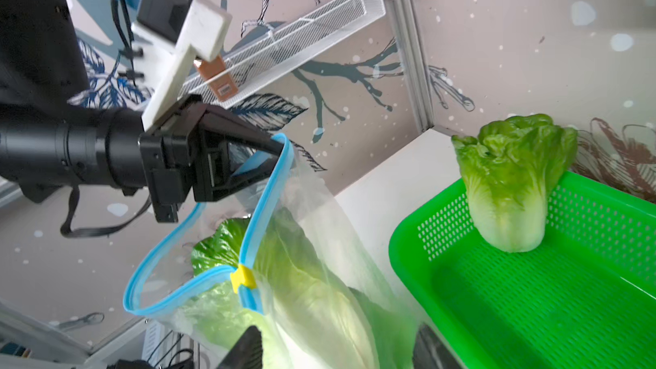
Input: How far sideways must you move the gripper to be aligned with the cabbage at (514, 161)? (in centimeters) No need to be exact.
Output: right: 22 cm
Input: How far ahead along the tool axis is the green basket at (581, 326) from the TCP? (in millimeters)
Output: 162 mm
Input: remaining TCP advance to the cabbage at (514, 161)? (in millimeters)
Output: 254 mm
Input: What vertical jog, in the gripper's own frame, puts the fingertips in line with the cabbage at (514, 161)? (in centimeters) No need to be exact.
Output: down: 4 cm
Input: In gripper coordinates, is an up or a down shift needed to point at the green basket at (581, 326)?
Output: down
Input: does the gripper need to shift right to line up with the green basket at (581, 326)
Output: yes
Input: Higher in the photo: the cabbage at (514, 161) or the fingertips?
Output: the cabbage at (514, 161)
